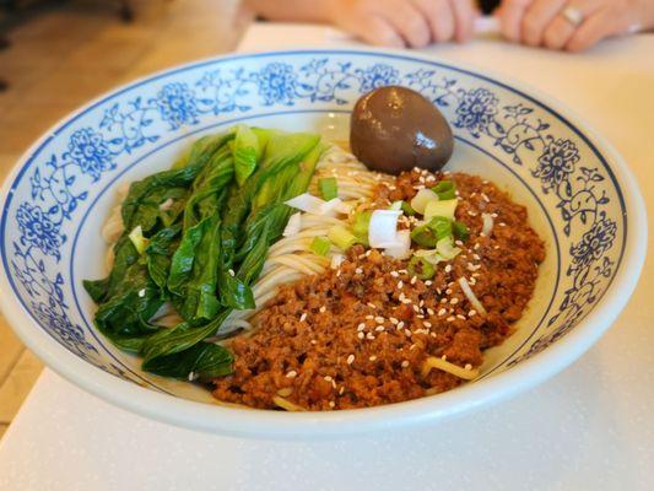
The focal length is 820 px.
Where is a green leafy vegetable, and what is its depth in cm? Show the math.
Position in the image: (200, 244)
Edges: (131, 350), (274, 131)
Apparent size = √((274 - 131)² + (350 - 131)²) = 262 px
Physical size ≈ 11.6 cm
Distance = focal length × physical size / apparent size = 820 × 11.6 / 262 = 36.3 cm
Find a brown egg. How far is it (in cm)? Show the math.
Position in the image: (399, 131)
Edges: (351, 118), (453, 147)
Apparent size = √((453 - 351)² + (147 - 118)²) = 106 px
Physical size ≈ 5.1 cm
Distance = focal length × physical size / apparent size = 820 × 5.1 / 106 = 39.5 cm
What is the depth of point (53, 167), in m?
0.367
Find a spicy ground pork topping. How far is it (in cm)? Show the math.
Position in the image: (390, 314)
Edges: (223, 400), (535, 236)
Apparent size = √((535 - 223)² + (400 - 236)²) = 352 px
Physical size ≈ 13.9 cm
Distance = focal length × physical size / apparent size = 820 × 13.9 / 352 = 32.4 cm
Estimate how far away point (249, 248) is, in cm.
36.4
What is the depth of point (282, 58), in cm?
44.0
